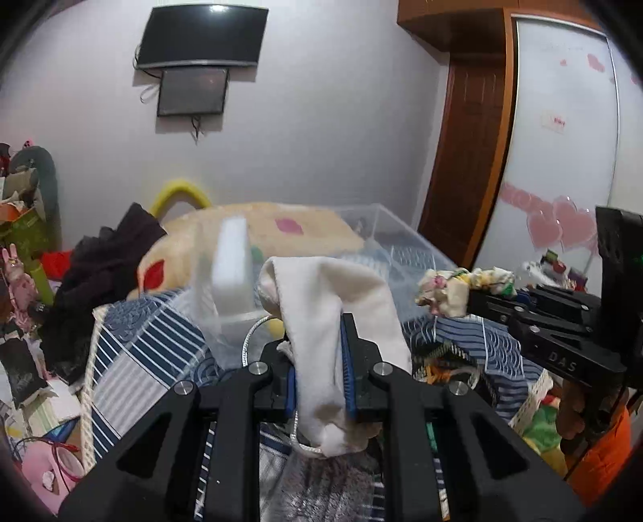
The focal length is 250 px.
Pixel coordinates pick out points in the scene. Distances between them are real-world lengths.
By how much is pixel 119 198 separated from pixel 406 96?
89.34 inches

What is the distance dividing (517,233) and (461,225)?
921 mm

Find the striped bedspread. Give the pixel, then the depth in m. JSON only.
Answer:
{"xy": [144, 353], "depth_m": 0.185}

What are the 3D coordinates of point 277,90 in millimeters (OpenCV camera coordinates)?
(-276, -1051, 1258)

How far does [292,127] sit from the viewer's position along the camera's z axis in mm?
1435

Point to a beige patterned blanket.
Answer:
(253, 233)

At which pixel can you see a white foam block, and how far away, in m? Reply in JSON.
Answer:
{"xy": [231, 265], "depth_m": 0.194}

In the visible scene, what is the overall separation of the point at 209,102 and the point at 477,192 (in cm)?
204.9

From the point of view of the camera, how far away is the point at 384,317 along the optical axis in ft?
0.428

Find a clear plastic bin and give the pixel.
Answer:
(386, 257)

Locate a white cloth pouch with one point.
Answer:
(329, 313)

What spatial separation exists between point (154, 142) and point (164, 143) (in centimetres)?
6.8

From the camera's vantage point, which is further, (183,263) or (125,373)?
(183,263)

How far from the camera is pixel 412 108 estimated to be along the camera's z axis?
69.54 inches

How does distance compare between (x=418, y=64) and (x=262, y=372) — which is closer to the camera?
(x=262, y=372)

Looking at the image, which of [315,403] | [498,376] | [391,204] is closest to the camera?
[315,403]

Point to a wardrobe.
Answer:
[562,140]

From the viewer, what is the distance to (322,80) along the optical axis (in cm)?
134.0

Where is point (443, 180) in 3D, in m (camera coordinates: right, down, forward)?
(1.123, -0.739, 2.020)

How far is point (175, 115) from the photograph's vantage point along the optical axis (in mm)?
1049

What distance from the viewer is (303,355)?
77 mm

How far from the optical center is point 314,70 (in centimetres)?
127.9

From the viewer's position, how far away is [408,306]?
24.6 cm
